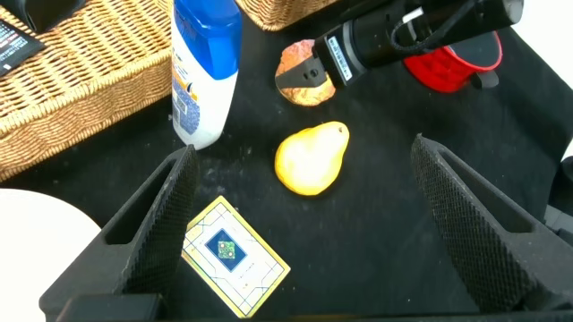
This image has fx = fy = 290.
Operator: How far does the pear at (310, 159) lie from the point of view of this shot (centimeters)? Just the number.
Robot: 28.1
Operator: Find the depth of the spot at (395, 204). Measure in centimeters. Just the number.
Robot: 35.6
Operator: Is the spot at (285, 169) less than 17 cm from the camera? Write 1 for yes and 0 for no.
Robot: 0
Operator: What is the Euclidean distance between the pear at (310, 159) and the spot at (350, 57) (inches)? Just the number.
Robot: 4.0
